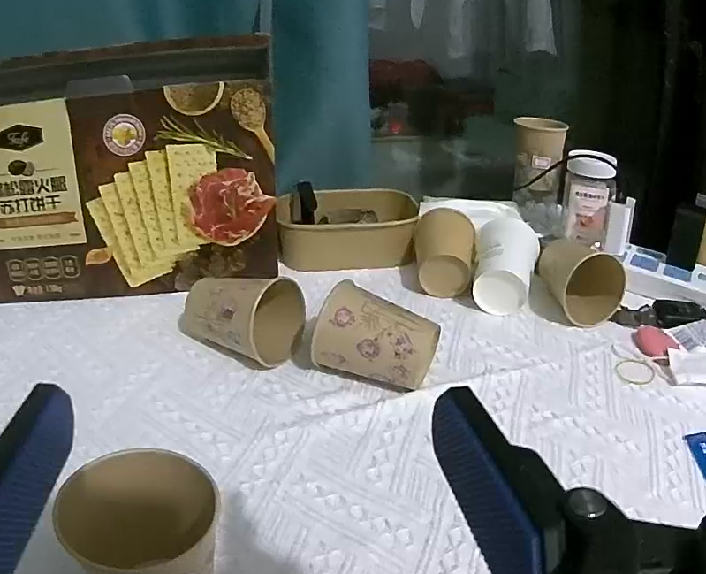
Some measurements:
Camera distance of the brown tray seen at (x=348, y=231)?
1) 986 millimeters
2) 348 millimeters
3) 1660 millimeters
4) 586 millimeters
4
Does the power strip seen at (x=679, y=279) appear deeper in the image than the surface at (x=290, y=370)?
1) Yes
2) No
1
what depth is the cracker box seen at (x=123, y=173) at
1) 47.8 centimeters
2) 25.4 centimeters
1
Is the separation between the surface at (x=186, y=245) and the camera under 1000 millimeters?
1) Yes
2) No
1
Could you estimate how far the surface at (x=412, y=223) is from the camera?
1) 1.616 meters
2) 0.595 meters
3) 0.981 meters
2
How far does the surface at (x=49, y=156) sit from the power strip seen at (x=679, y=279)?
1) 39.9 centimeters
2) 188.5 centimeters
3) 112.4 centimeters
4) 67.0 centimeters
4
